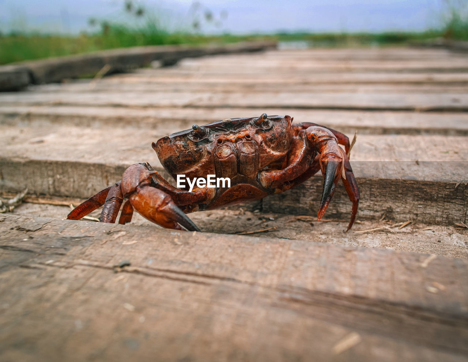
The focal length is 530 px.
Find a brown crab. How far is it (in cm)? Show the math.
Pixel: (236, 160)
Opposite edges: (70, 214), (348, 146)
Apparent size = √((348 − 70)² + (214 − 146)²) = 286 px
Physical size ≈ 9.9 cm
Depth = focal length × physical size ÷ apparent size = 530 × 9.9 ÷ 286 = 18.3 cm
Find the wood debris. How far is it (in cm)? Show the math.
Pixel: (257, 231)
Opposite edges: (236, 234), (277, 227)
Apparent size = √((277 − 236)² + (234 − 227)²) = 42 px
Physical size ≈ 1.5 cm
Depth = focal length × physical size ÷ apparent size = 530 × 1.5 ÷ 42 = 18.9 cm
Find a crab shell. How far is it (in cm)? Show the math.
Pixel: (227, 147)
Opposite edges: (158, 157), (291, 137)
Apparent size = √((291 − 158)² + (157 − 137)²) = 134 px
Physical size ≈ 4.7 cm
Depth = focal length × physical size ÷ apparent size = 530 × 4.7 ÷ 134 = 18.6 cm
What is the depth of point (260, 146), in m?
0.185
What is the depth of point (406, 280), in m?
0.137
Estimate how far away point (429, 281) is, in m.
0.136
